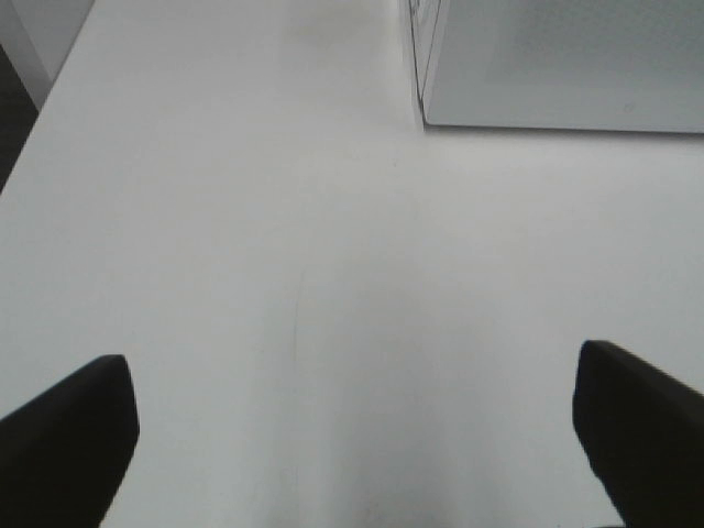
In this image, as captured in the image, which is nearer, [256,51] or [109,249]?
[109,249]

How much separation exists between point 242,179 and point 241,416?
20.6cm

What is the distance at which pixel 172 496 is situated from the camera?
0.325 meters

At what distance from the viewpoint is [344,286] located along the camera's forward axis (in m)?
0.413

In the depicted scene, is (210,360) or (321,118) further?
(321,118)

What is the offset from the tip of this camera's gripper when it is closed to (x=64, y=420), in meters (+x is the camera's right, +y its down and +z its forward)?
(-0.048, -0.001, -0.028)

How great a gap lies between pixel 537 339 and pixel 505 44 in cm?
22.8

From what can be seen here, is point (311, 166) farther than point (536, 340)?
Yes

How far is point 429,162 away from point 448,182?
0.028 metres

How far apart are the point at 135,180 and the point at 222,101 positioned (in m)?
0.119

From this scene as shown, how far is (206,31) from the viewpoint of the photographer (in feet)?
1.938

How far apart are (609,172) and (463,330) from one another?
8.53 inches

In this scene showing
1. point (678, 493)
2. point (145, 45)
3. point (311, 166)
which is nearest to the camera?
point (678, 493)

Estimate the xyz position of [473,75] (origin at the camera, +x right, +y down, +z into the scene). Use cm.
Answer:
(10.3, -13.7, 45.3)

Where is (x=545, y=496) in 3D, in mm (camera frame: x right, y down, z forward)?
(118, 155, 331)

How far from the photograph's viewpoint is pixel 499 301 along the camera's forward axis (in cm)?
40.9

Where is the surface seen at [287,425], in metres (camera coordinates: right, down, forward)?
(-0.040, 0.119, 0.351)

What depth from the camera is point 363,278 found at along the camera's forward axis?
16.43 inches

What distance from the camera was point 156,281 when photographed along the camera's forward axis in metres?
0.411

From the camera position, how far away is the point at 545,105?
0.482m

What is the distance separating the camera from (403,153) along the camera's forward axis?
49.6 cm

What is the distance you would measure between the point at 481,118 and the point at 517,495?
31.1 cm

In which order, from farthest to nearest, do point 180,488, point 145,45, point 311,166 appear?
point 145,45, point 311,166, point 180,488

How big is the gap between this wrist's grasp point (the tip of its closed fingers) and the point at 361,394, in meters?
0.254

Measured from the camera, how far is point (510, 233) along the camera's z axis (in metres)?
0.447

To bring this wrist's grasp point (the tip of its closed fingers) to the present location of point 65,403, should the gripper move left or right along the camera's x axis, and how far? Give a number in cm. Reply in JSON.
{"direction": "left", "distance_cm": 4.9}

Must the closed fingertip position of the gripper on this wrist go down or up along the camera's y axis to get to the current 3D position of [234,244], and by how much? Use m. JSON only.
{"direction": "up", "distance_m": 0.028}
